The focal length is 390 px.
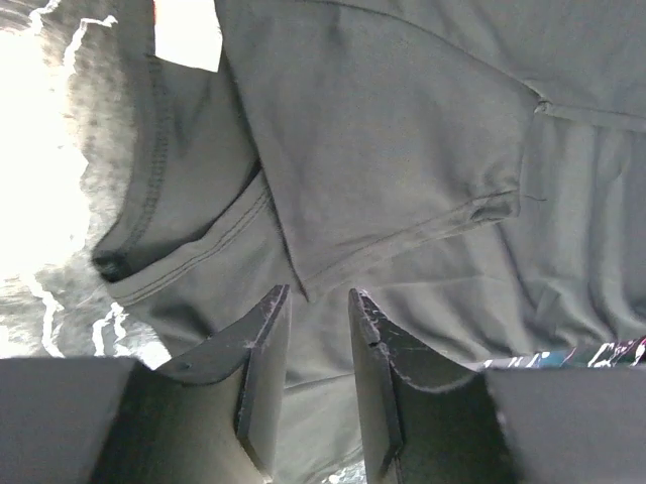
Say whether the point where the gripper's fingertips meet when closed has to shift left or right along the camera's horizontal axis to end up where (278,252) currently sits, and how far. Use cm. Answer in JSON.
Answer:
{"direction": "left", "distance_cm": 2.3}

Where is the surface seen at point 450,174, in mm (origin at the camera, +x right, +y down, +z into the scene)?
(76, -43, 236)

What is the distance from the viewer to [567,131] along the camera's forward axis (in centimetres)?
25.8

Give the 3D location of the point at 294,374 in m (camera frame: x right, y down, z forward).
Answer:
(-0.021, 0.088, 0.267)

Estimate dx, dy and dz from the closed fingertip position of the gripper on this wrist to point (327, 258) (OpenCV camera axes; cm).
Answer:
(0.4, -1.2, 8.1)

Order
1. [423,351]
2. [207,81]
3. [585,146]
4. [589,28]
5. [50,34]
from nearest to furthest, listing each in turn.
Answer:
[423,351] < [50,34] < [207,81] < [589,28] < [585,146]

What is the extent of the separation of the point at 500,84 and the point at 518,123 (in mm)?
32

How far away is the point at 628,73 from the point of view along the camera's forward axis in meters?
0.252

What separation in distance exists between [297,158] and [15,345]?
0.160 metres

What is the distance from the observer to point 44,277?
17.3cm

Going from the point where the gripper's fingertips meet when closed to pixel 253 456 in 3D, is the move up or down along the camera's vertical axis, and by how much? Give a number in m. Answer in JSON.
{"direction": "down", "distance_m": 0.019}

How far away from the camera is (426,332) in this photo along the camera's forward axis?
0.303 m

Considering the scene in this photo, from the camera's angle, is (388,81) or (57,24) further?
(388,81)

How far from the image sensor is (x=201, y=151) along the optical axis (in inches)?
6.84

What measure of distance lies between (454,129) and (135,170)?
0.548 ft

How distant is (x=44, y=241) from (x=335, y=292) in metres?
0.153

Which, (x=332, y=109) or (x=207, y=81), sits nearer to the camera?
(x=207, y=81)

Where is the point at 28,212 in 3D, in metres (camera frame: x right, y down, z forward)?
(-0.121, -0.014, 0.159)

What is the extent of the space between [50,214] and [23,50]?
6.2cm

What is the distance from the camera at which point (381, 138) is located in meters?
0.206

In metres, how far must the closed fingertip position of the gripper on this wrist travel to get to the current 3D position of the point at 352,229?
0.086

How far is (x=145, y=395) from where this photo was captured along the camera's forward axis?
3.5 cm

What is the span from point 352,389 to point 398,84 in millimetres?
219

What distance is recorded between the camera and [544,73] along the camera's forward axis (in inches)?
8.85

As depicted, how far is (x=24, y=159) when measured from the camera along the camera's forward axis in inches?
5.90

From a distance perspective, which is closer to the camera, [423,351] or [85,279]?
[423,351]

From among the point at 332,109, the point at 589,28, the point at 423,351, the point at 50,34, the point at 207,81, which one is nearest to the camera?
the point at 423,351
